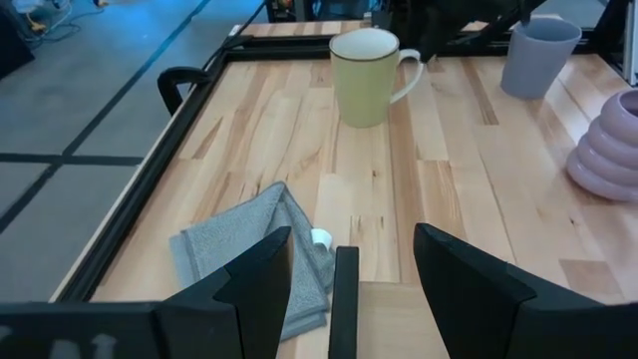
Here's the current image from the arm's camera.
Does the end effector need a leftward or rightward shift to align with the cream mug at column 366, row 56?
right
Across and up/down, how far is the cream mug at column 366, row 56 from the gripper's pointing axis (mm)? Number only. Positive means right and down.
[50, -68]
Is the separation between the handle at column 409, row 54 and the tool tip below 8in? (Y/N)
N
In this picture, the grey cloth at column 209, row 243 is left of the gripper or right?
left
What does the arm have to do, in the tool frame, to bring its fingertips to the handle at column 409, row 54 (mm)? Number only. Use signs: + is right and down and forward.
[113, -71, 400]
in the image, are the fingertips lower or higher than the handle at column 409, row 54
lower
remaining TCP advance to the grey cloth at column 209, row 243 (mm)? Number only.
215
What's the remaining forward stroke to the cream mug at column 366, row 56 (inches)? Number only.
15.2
